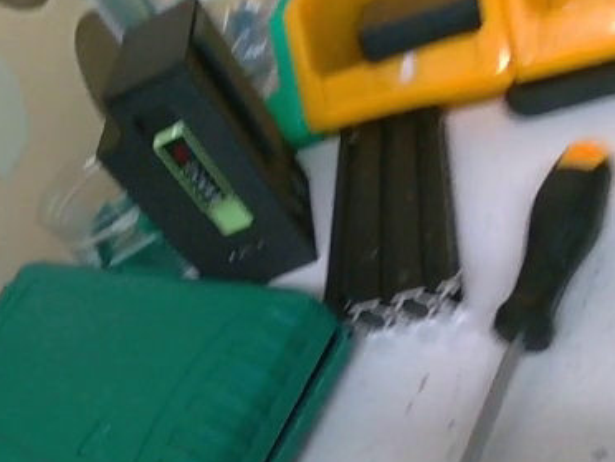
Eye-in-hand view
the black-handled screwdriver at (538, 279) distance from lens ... 9.2 inches
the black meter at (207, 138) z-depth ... 11.5 inches
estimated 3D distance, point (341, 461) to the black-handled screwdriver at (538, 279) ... 4.0 inches
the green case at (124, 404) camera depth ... 10.1 inches
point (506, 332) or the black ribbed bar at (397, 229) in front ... point (506, 332)
